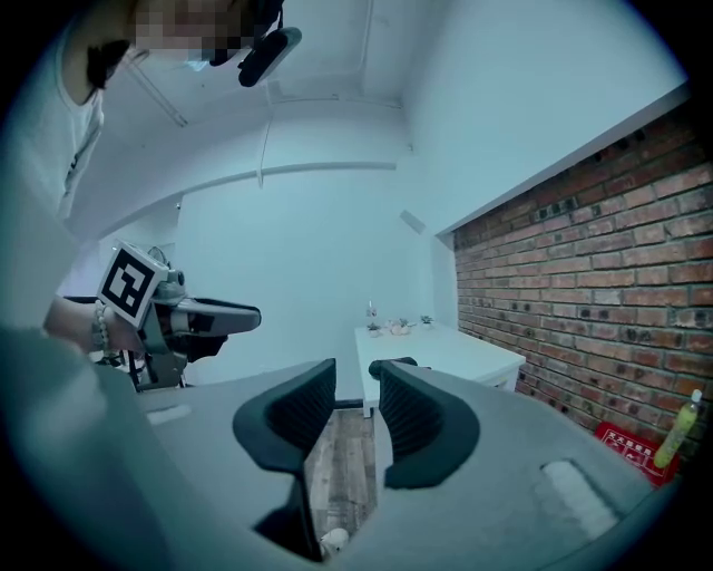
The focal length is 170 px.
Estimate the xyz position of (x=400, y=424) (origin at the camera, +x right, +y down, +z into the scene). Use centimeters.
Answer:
(2.6, 8.3, 7.7)

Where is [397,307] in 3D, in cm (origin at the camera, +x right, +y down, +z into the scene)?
(32.0, 22.3, 127.5)

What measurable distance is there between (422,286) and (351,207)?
842mm

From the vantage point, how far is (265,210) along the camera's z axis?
1246mm

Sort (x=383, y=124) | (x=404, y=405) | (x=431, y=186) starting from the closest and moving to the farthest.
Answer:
(x=404, y=405) < (x=431, y=186) < (x=383, y=124)

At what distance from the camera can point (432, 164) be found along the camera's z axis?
104.2 cm

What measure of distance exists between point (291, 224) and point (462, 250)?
1295 millimetres

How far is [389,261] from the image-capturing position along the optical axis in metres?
1.293

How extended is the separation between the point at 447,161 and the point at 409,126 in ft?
2.733

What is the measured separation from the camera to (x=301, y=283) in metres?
1.239

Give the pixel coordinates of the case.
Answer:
(392, 363)

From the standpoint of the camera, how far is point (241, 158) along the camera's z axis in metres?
1.195

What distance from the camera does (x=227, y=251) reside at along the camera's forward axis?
120.6 centimetres

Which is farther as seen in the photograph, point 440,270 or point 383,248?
point 383,248

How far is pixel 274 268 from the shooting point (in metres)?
1.231

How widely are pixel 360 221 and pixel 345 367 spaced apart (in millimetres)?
1154

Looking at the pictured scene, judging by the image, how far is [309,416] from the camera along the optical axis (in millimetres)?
68

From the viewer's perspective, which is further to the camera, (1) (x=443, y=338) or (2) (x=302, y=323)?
(2) (x=302, y=323)
